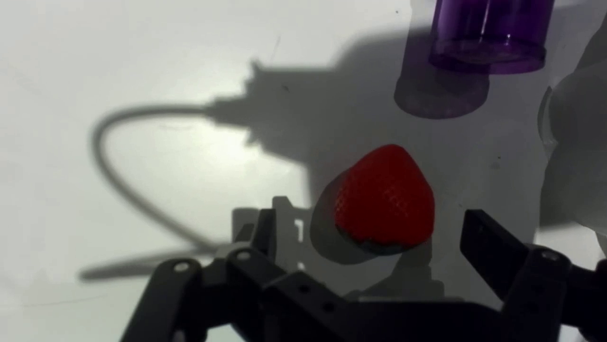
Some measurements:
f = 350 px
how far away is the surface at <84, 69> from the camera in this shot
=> 0.173 meters
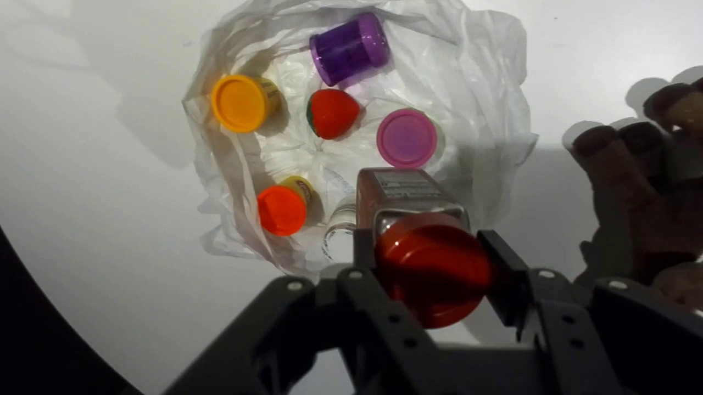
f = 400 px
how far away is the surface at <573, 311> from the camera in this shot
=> 0.100 meters
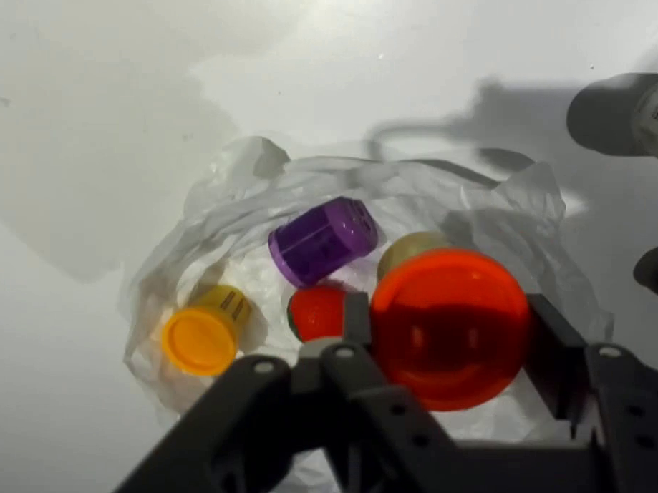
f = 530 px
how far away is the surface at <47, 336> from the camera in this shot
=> 0.446 meters
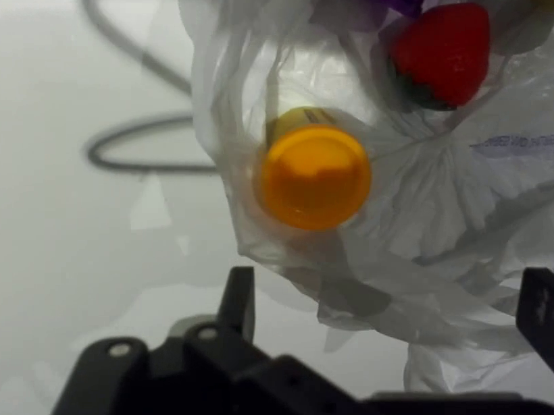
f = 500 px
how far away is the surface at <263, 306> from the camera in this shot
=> 0.332 meters
